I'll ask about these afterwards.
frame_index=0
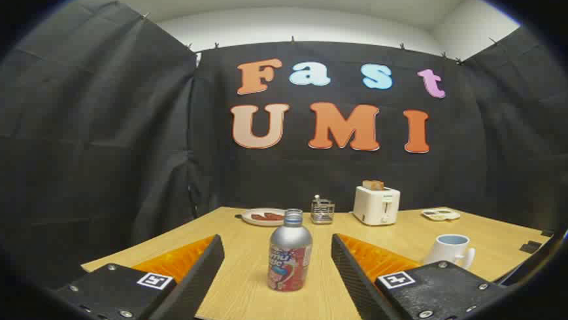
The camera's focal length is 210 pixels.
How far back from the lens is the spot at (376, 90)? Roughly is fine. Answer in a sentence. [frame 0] The camera sees the spot at (376, 90) at a depth of 993 millimetres.
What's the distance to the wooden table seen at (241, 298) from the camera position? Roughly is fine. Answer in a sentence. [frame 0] The depth of the wooden table seen at (241, 298) is 275 millimetres.
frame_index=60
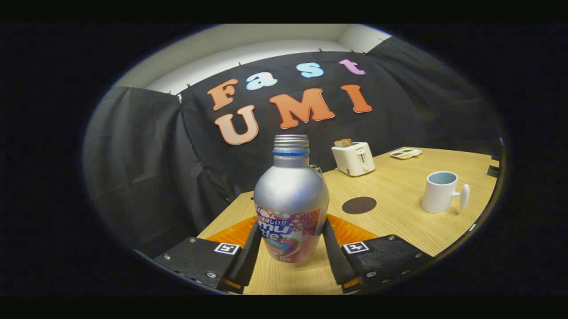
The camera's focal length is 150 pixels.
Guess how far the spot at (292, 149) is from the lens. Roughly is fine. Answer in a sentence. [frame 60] The depth of the spot at (292, 149) is 103 millimetres.
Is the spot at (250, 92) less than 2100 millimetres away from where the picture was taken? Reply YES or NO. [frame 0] YES
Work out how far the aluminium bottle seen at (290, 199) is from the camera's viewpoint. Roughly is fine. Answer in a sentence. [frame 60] The distance from the camera to the aluminium bottle seen at (290, 199) is 93 millimetres.
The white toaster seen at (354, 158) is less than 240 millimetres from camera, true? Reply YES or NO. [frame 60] NO
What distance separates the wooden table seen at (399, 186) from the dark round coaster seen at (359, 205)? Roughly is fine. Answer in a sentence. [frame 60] Between the wooden table seen at (399, 186) and the dark round coaster seen at (359, 205), the distance is 151 millimetres.
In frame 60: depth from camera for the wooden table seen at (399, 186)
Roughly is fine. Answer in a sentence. The z-distance from the camera to the wooden table seen at (399, 186) is 341 millimetres.
